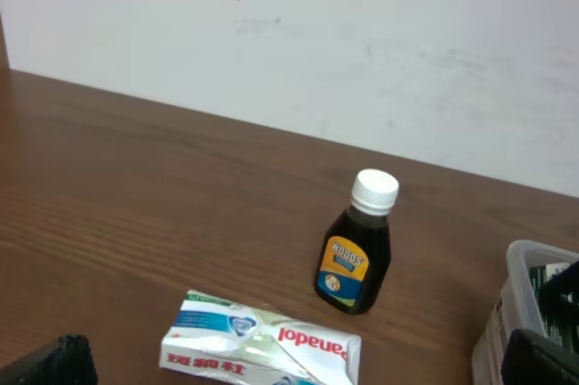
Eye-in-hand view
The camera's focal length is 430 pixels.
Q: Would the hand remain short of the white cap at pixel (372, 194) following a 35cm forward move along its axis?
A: Nope.
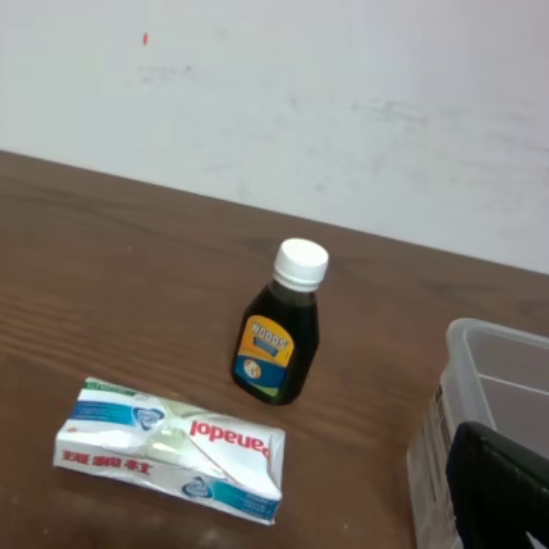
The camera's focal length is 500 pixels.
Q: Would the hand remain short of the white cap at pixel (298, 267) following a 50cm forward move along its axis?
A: Nope.
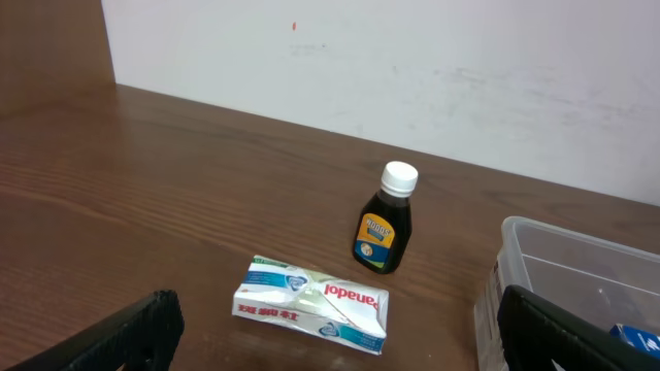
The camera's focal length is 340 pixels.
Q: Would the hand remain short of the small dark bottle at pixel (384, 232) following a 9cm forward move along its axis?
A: Yep.
